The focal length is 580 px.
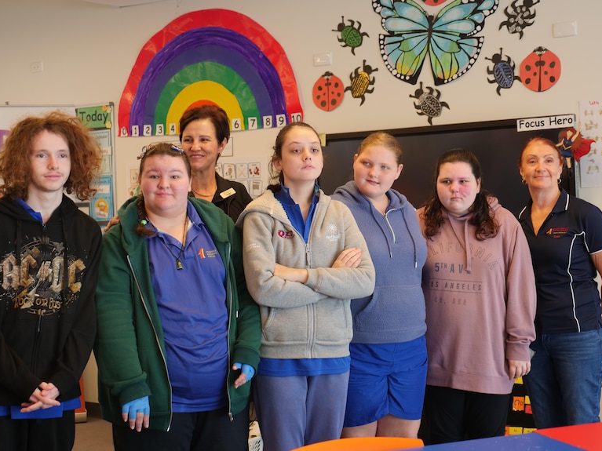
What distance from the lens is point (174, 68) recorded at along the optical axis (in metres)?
4.06

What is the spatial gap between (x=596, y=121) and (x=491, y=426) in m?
1.83

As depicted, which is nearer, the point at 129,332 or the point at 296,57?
the point at 129,332

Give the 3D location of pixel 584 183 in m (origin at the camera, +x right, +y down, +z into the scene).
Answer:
(1.53, -0.23, 3.16)

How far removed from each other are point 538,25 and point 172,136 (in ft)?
8.01

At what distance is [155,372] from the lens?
1.76 m

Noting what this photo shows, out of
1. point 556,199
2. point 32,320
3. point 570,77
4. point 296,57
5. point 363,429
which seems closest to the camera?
point 32,320

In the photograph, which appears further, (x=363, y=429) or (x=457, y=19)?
(x=457, y=19)

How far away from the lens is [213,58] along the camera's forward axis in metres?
3.96

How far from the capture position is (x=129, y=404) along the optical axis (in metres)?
1.69

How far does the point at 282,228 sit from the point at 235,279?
0.24m

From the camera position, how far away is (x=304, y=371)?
191cm

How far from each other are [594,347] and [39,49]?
4.21 meters

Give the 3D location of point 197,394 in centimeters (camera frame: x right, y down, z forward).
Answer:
(-32, 52, 180)

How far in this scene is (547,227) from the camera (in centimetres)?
247

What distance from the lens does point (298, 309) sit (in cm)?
193

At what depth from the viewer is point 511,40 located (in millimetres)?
3273

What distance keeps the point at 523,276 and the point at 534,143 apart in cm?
67

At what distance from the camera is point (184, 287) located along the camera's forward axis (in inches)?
72.0

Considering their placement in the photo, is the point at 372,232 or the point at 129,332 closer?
the point at 129,332

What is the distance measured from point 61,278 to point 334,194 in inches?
43.5

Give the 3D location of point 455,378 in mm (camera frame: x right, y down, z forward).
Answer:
(583, 577, 2194)

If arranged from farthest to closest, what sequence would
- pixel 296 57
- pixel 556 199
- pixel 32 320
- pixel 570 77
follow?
pixel 296 57, pixel 570 77, pixel 556 199, pixel 32 320
